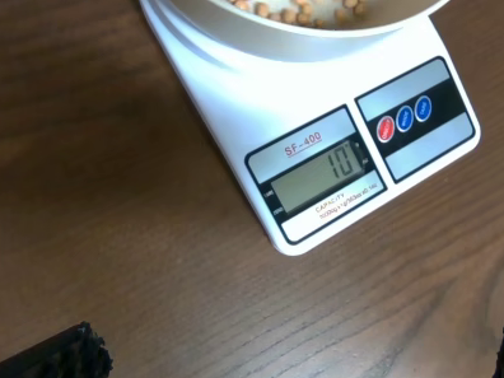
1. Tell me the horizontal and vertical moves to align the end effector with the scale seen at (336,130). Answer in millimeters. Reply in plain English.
In the wrist camera view, aligning the jaws with the scale seen at (336,130) takes a move of 18 millimeters to the right and 10 millimeters up.
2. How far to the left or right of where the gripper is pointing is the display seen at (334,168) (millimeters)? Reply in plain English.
Compared with the fingertips, the display seen at (334,168) sits off to the side by 17 millimeters to the right.
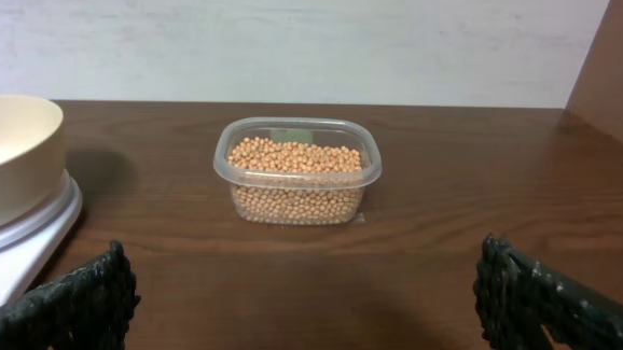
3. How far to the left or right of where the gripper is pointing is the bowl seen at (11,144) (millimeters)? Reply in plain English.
Compared with the fingertips, the bowl seen at (11,144) sits off to the side by 291 millimeters to the left.
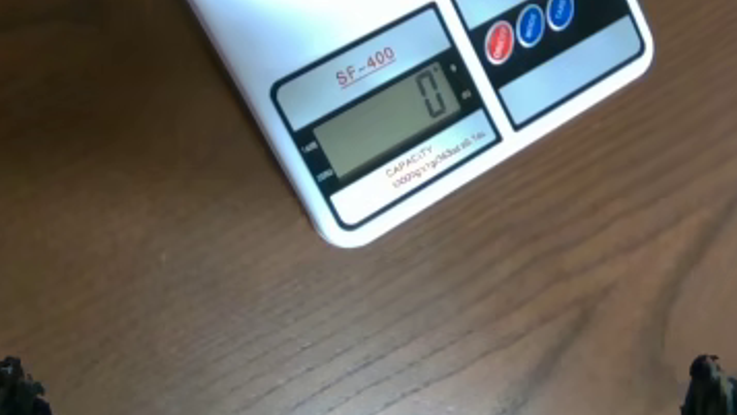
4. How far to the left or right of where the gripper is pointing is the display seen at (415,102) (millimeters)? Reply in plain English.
Compared with the fingertips, the display seen at (415,102) sits off to the side by 17 millimeters to the right.
